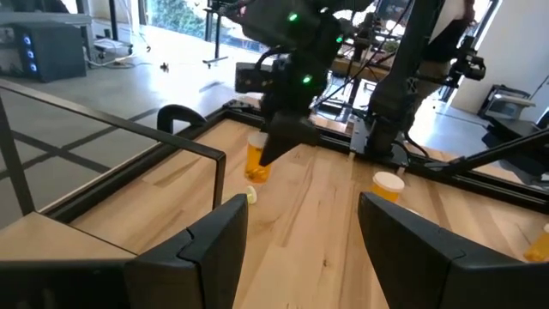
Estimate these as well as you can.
the orange bottle near [256, 160] distance along gripper axis: 29.0 cm
the orange bottle near [256, 160] lateral displacement: 4.3 cm to the left
